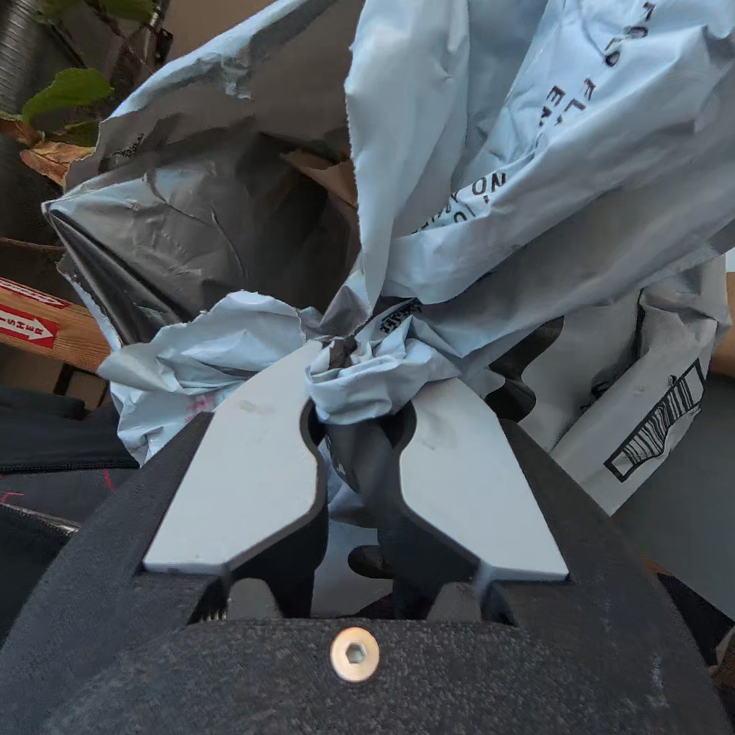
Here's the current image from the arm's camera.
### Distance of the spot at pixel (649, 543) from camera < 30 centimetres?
No

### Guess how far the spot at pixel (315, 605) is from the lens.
~22.5 centimetres

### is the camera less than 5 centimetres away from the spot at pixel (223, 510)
No

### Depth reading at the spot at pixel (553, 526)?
~7.1 centimetres

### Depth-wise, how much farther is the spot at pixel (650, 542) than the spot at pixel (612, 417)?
~18.1 centimetres

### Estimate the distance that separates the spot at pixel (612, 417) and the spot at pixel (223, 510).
~20.6 centimetres

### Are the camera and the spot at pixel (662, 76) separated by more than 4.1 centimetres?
Yes

